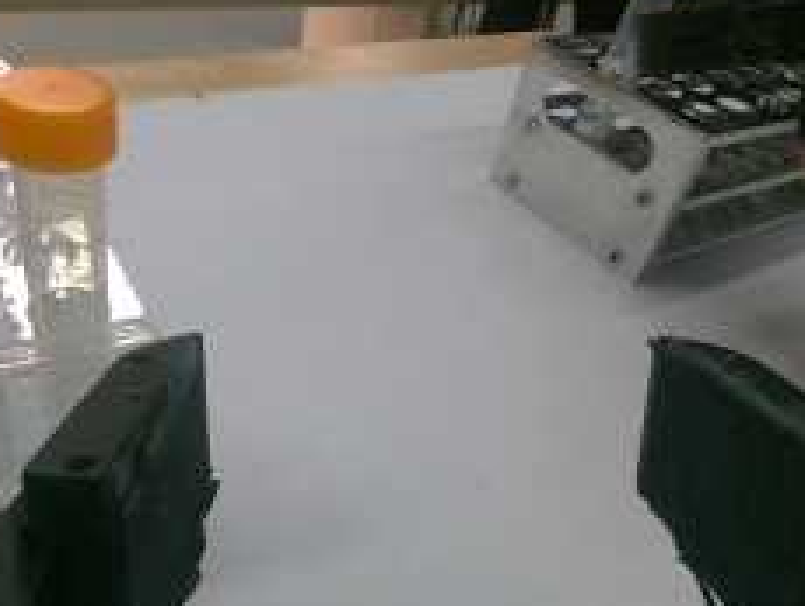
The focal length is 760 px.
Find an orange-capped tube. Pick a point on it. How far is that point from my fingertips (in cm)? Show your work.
Where the fingertips would meet: at (416, 391), depth ≈ 11.2 cm
Orange-capped tube: at (54, 106), depth ≈ 12.6 cm
Forward = object depth - fingertip depth = 12.6 - 11.2 = 1.4 cm
Right of the fingertips ≈ -5.9 cm
Down from the fingertips ≈ -4.7 cm
Total distance = sqrt(forward^2 + right^2 + down^2) = sqrt(1.4^2 + (-5.9)^2 + (-4.7)^2) = 7.7 cm
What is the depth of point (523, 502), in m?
0.239
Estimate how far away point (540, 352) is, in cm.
29.7
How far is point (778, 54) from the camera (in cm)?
26.4
